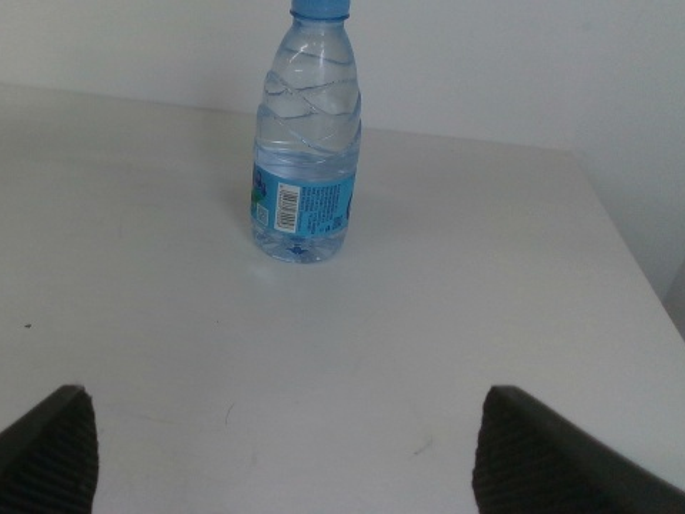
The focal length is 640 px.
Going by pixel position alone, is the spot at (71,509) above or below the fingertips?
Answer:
Below.
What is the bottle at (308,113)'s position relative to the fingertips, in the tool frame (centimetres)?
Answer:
2.2 centimeters right; 2.0 centimeters up; 27.6 centimeters forward.
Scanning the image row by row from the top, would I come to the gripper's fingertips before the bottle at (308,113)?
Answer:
No.
